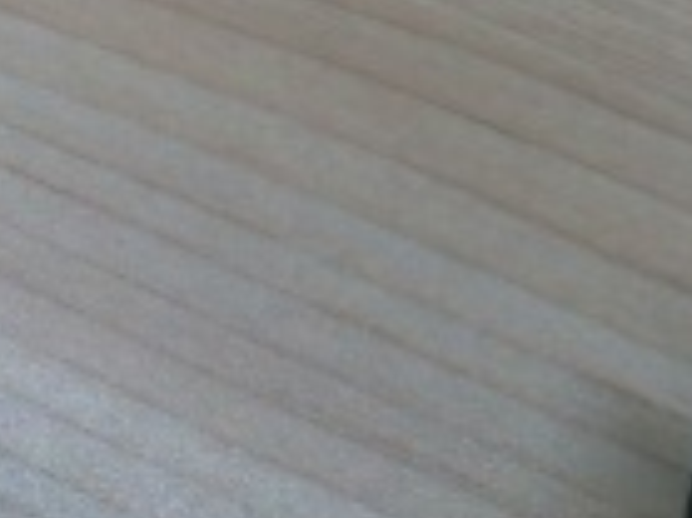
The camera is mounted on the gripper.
**Please tell me the depth of point 405,465 as seen from the camera. Round it.**
approx. 0.10 m

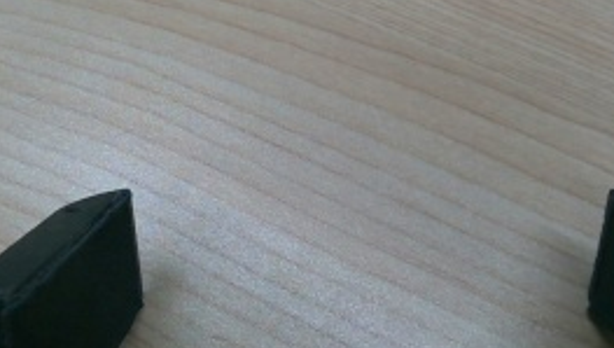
**Please tell me the depth of point 437,99 as seen from the camera. Round it.**
approx. 0.12 m

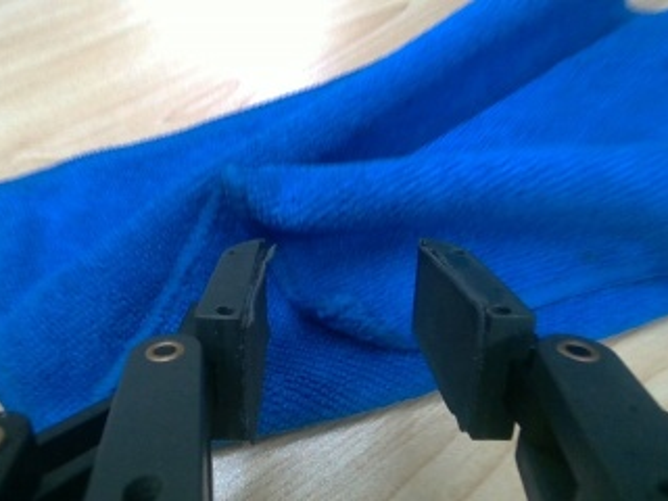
**Please tell me the depth of point 136,253 as seen from the camera. Round it.**
approx. 0.13 m

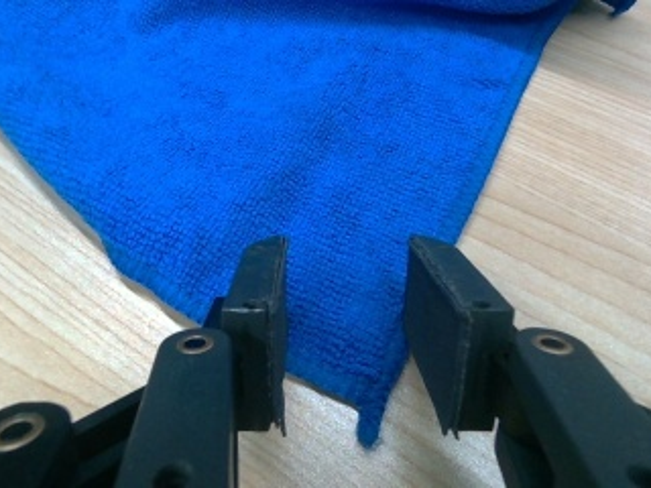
**Please tell me the depth of point 352,143 as seen from the camera. Round it.**
approx. 0.13 m

